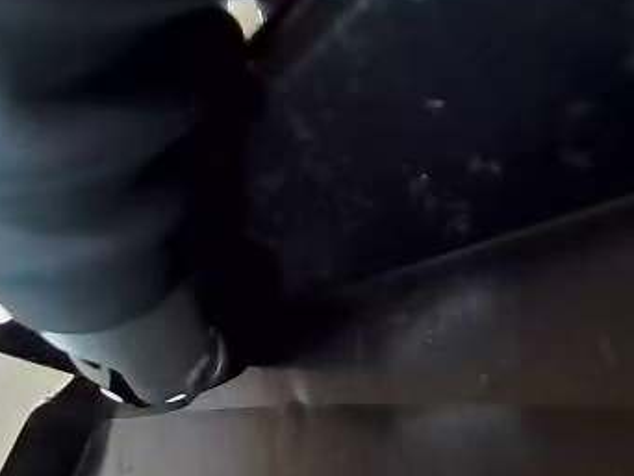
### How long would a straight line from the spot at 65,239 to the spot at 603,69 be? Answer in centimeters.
7.7

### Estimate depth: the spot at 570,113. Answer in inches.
2.7

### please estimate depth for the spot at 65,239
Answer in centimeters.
9.2

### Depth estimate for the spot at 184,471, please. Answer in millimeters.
150

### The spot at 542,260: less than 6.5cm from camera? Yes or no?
no

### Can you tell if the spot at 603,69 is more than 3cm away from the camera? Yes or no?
yes

